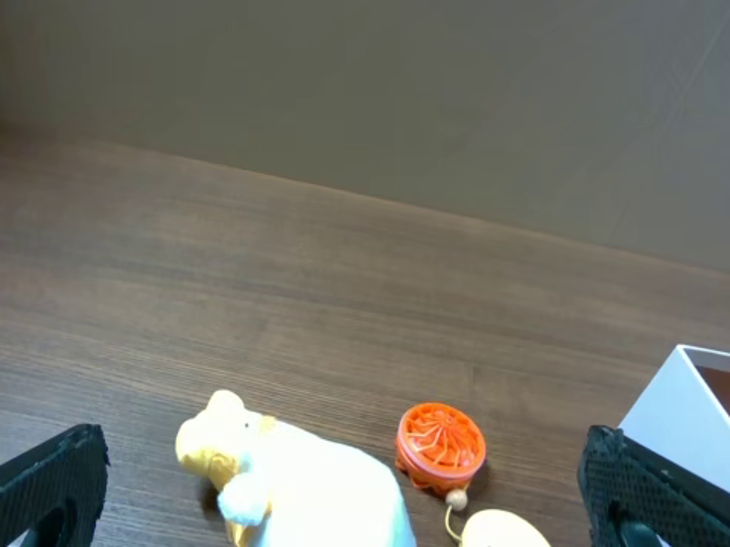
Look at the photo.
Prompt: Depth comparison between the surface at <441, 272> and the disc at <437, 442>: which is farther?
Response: the surface at <441, 272>

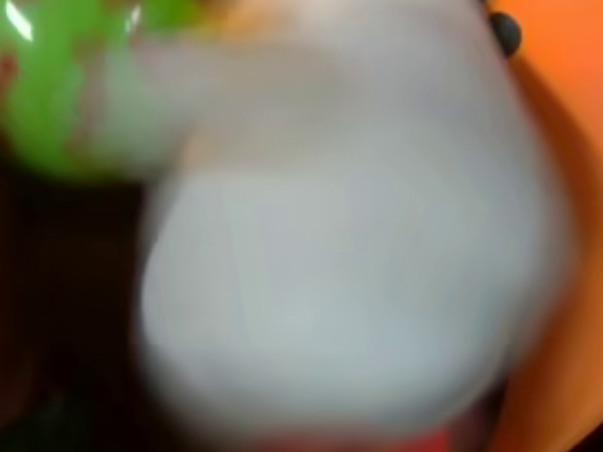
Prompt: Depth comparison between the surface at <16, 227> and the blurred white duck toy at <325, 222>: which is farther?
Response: the surface at <16, 227>

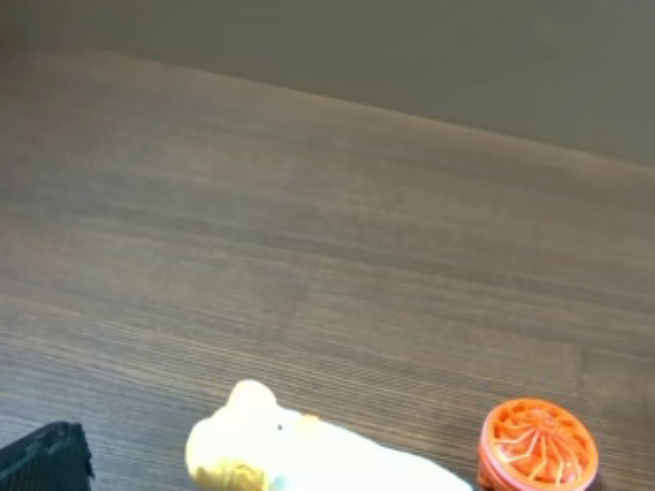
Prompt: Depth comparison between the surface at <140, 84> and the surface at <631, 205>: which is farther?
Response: the surface at <140, 84>

